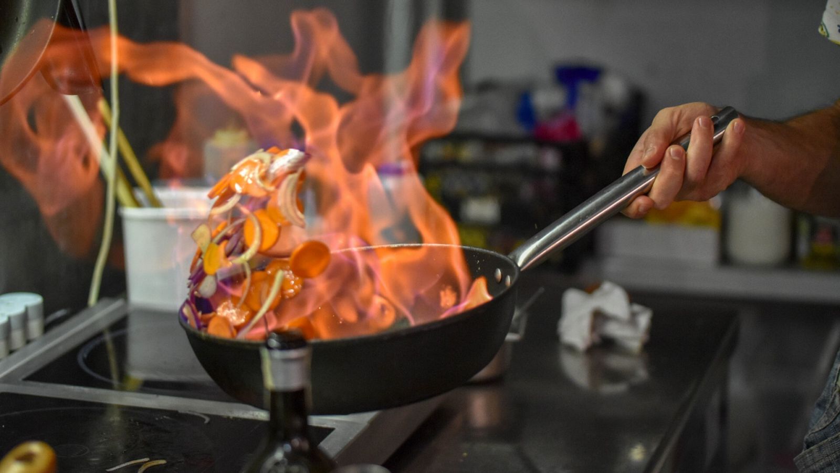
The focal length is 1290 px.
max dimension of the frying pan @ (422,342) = 42.0 cm.
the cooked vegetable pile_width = 11.0 cm.
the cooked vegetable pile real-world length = 16.5 cm.
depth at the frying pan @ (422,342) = 94.8 cm.
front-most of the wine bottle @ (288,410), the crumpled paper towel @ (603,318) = The wine bottle.
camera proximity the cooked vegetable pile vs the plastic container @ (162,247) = The cooked vegetable pile.
